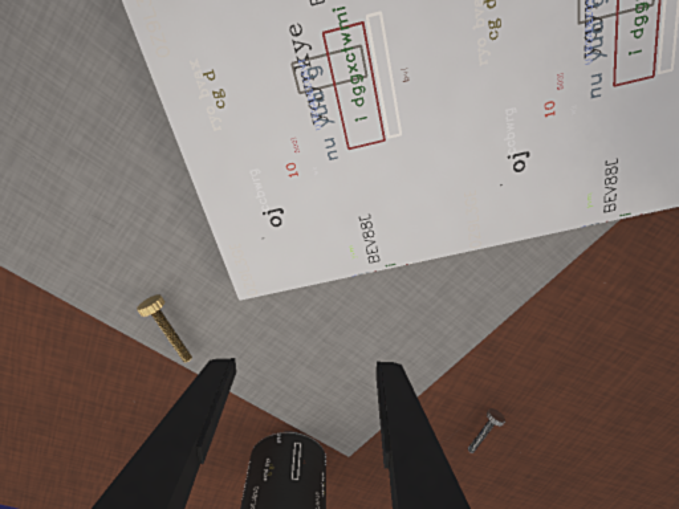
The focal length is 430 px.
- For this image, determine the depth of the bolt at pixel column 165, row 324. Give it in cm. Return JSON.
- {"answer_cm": 24.5}
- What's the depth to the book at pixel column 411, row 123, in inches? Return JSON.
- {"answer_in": 7.6}
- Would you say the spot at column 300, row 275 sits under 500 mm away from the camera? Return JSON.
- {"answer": true}
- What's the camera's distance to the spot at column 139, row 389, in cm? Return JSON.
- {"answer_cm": 27.7}
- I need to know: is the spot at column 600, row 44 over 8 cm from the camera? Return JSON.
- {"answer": true}
